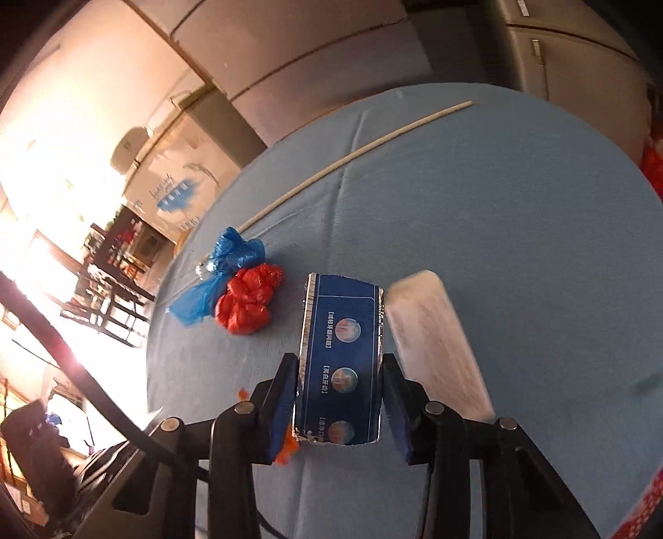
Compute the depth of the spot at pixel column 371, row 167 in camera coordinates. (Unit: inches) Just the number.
12.2

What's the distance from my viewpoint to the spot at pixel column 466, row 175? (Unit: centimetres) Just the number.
22.9

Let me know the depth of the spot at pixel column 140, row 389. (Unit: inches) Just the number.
13.8

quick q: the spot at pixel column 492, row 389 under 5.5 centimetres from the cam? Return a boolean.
false

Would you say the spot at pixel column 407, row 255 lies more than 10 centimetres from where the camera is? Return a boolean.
true

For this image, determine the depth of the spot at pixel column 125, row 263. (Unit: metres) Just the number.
2.560

